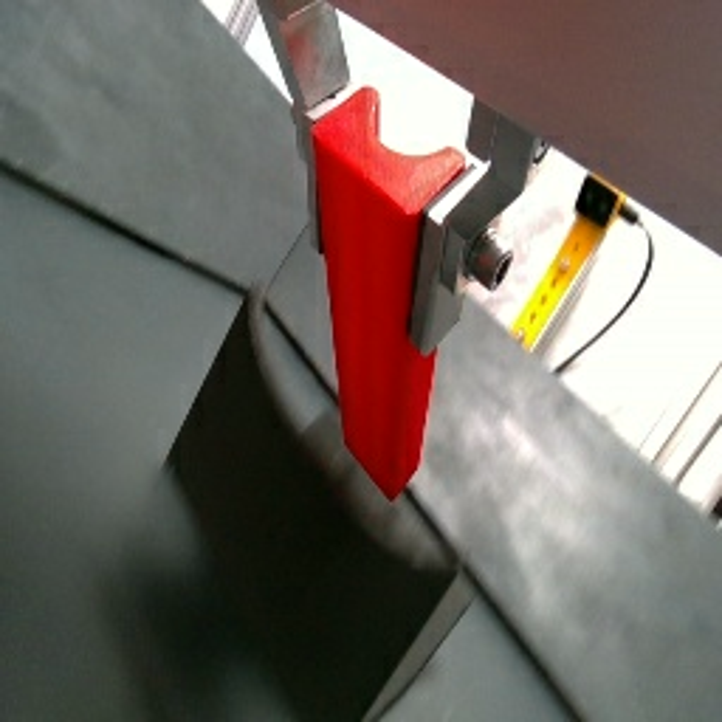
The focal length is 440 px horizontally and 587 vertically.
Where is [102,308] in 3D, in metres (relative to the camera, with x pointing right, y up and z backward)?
(-0.147, 0.024, -0.259)

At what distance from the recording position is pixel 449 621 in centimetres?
21.8

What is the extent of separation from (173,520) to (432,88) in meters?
0.662

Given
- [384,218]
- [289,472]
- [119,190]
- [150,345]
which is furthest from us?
[119,190]

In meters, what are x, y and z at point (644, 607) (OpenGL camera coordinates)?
(0.226, -0.142, -0.339)

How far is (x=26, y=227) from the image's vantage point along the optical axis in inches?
10.45

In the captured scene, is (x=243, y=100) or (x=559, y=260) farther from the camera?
(x=559, y=260)

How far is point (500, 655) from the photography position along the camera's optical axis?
0.296 meters

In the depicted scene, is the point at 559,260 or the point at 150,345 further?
the point at 559,260

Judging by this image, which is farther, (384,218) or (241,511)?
(241,511)

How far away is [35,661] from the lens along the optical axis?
11.2 cm

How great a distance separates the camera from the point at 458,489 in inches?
15.06

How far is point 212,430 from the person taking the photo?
0.191m

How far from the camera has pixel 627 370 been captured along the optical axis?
51.8cm

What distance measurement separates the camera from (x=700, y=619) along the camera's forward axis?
337mm

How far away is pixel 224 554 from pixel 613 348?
509 mm

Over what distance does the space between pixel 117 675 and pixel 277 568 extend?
0.057 metres

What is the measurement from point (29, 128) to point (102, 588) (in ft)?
0.906

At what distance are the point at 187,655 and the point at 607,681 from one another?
30.6 centimetres

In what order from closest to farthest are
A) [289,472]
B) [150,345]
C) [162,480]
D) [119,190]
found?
[289,472] < [162,480] < [150,345] < [119,190]

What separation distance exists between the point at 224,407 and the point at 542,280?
0.460m

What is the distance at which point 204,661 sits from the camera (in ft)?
0.474

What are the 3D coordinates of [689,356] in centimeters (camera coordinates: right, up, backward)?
(37.9, 0.6, -49.2)
